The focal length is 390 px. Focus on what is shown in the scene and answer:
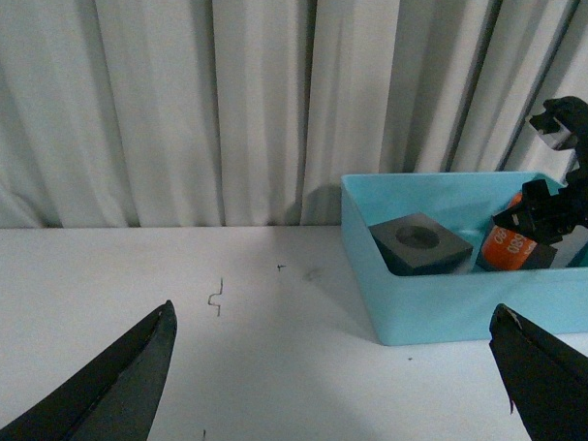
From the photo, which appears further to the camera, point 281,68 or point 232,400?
point 281,68

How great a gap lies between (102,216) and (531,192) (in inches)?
22.63

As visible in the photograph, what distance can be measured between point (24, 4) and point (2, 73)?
0.100 m

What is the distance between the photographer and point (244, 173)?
55.9 cm

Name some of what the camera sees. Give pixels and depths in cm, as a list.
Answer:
- bin (437,309): 38.2 cm
- white table (223,375): 38.2 cm

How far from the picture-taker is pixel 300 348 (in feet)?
1.359

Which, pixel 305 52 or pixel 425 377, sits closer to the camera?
pixel 425 377

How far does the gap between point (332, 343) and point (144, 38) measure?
41.3cm

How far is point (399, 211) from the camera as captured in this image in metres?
0.588

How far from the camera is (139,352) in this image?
7.9 cm

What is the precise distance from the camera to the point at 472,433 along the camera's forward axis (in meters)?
0.334

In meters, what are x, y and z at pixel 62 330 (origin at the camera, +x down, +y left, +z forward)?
(0.125, 0.262, 0.429)

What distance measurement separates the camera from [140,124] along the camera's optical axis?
0.513 metres

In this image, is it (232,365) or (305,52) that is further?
(305,52)

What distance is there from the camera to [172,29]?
45.4cm

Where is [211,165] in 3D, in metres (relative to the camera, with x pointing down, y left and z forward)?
(-0.080, 0.119, 0.559)

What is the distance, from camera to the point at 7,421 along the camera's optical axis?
1.105 ft

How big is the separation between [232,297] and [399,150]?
0.318 m
